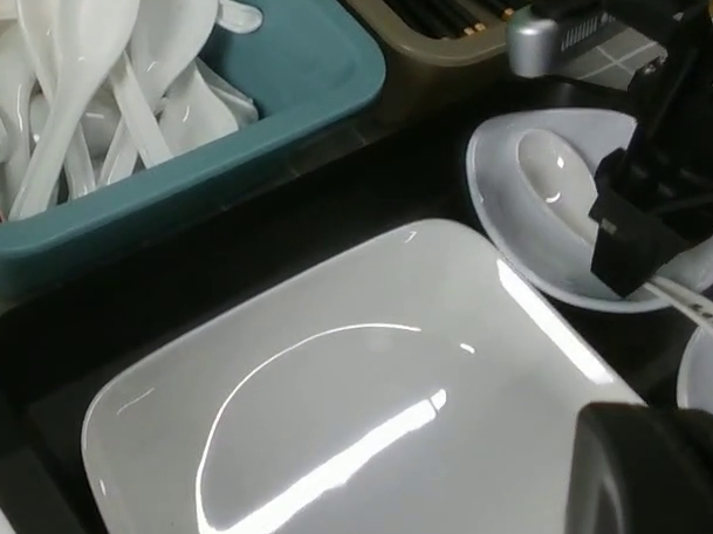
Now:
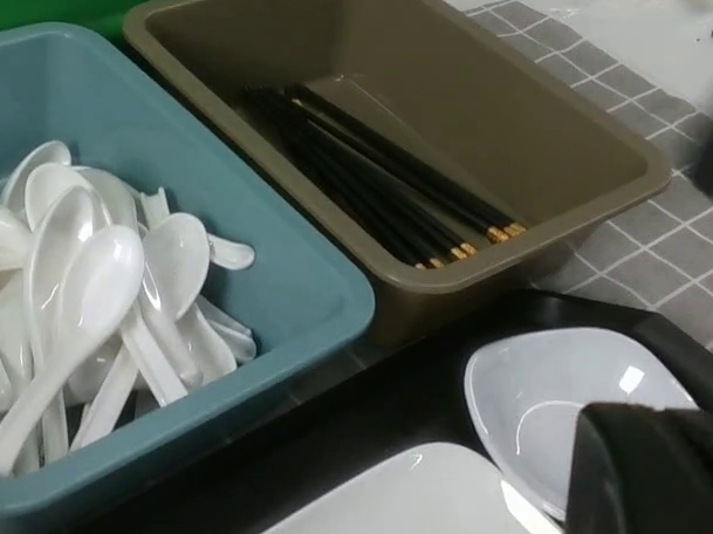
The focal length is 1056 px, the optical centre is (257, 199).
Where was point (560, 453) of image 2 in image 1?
[561, 240]
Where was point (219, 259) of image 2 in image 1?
[225, 21]
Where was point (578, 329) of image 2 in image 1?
[588, 111]
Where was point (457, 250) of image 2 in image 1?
[470, 29]
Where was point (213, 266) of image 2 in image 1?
[218, 27]
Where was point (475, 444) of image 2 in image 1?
[473, 222]
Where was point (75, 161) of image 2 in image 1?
out of view
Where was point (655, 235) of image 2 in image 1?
hidden
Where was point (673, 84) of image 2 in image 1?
out of view
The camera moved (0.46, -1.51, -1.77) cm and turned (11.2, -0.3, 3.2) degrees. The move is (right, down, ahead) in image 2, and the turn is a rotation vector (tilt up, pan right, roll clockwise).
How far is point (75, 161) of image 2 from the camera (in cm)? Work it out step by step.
In image 1: out of view, so can't triangulate
Estimated depth ≈ 68.1 cm
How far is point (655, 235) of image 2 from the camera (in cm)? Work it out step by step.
In image 1: hidden, so can't triangulate
Estimated depth ≈ 72.5 cm
